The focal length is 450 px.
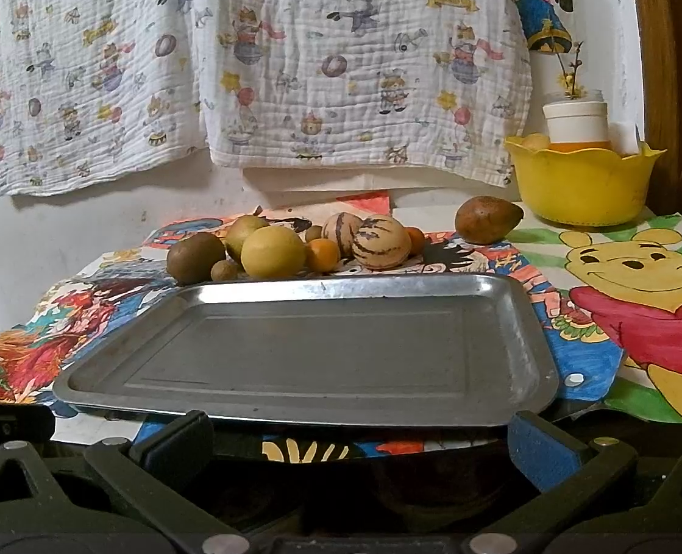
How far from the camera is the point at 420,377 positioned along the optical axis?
25.5 centimetres

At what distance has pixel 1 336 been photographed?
369 mm

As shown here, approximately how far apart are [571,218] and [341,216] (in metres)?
0.272

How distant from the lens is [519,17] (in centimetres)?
54.3

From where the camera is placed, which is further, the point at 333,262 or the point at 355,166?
the point at 355,166

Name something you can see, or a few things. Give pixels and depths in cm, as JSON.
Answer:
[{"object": "brown pointed fruit", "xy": [486, 219], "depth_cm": 45.5}, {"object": "bear drawing", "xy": [678, 311], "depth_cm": 28.4}, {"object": "white jar", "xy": [575, 119], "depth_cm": 46.5}, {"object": "yellow scalloped bowl", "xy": [581, 183], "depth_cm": 45.3}]

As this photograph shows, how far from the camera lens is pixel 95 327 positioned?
386 millimetres

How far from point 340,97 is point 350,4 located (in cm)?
14.2

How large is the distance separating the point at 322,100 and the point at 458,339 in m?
0.451

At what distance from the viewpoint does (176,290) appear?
0.411 m

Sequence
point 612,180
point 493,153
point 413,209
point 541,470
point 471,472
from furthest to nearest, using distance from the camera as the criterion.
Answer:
point 413,209
point 493,153
point 612,180
point 471,472
point 541,470

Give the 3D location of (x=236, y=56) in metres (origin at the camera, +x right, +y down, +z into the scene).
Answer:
(-0.148, -0.310, 0.576)

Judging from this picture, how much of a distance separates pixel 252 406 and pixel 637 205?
48.8 cm

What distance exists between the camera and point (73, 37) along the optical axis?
0.618 m

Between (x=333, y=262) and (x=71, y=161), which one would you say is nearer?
(x=333, y=262)

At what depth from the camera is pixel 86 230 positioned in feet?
2.490

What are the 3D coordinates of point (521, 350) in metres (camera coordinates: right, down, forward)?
(0.100, 0.040, 0.237)

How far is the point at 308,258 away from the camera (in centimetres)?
43.8
